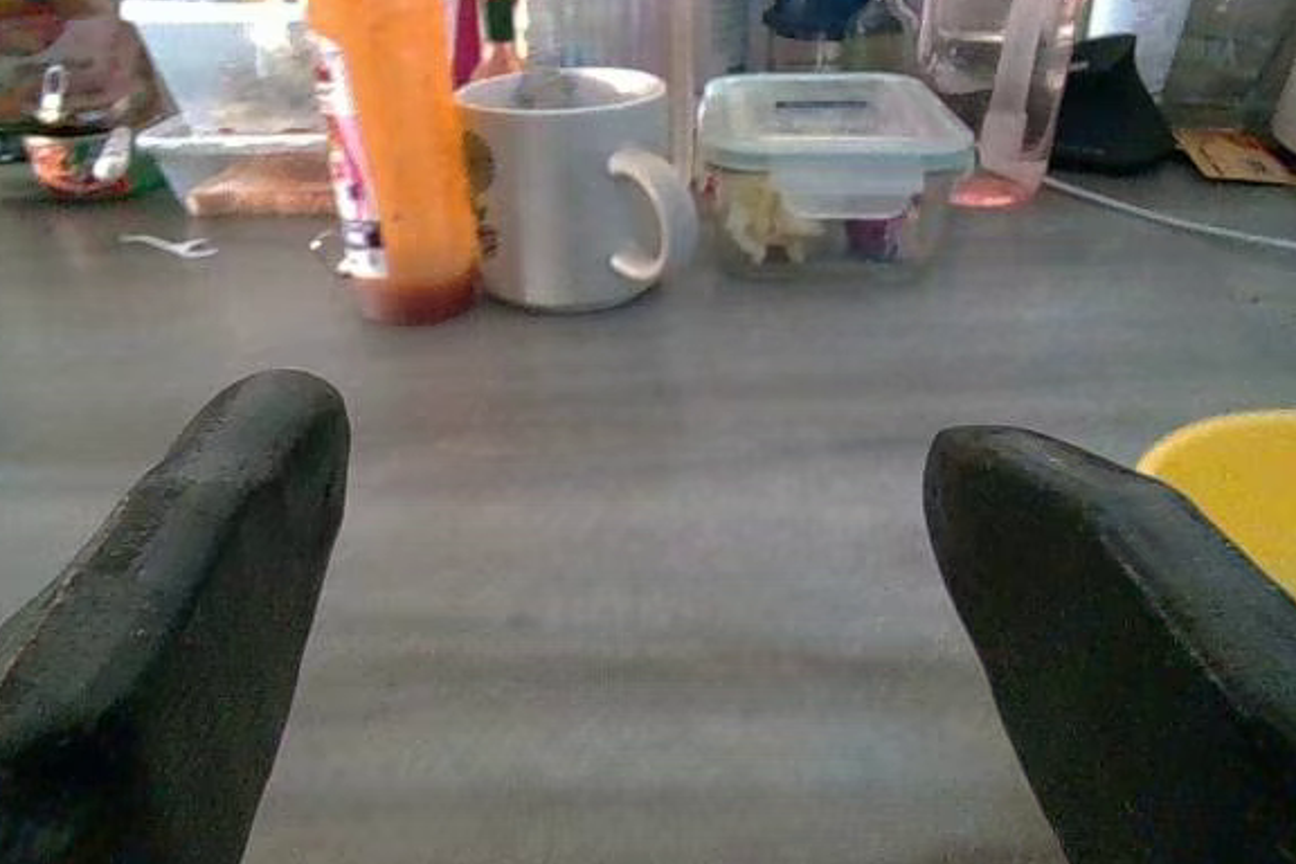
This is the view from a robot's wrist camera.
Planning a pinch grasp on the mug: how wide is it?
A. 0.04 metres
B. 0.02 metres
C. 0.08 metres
C
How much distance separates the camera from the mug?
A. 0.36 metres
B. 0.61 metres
A
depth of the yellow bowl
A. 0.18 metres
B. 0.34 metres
A
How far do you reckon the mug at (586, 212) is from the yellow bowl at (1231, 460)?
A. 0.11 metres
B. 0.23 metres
B
